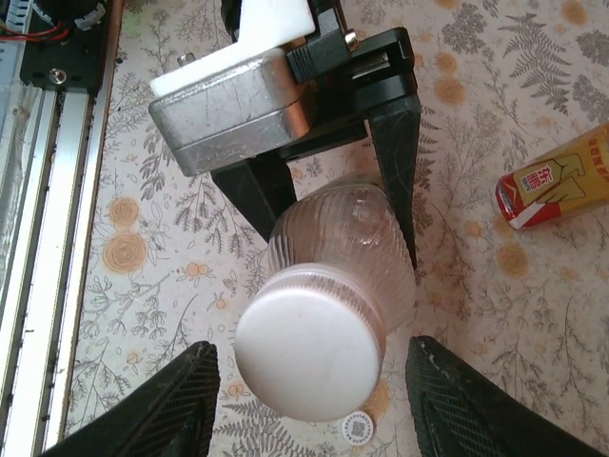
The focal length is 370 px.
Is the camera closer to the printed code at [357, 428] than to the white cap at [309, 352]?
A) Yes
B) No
B
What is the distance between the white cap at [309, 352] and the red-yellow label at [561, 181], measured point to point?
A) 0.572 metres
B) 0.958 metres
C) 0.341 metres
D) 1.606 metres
C
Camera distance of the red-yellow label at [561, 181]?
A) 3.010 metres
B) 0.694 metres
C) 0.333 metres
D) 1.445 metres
C
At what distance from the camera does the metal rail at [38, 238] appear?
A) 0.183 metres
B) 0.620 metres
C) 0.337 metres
C
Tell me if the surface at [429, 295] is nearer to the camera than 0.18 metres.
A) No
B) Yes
A
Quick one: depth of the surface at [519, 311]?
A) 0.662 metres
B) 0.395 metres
B
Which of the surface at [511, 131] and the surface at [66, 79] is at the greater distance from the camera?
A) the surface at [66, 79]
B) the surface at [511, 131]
B
